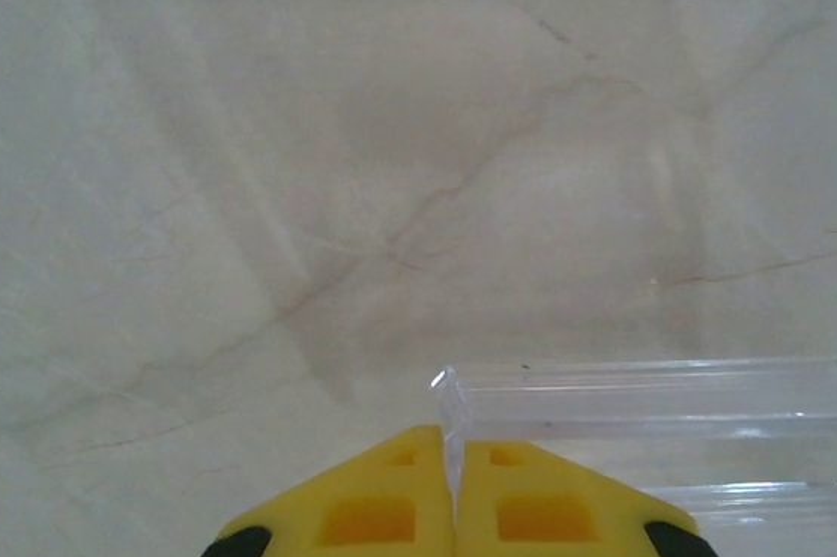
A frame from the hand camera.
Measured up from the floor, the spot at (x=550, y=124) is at 0 millimetres.
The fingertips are 64 millimetres off the floor.
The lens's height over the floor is 149 millimetres.
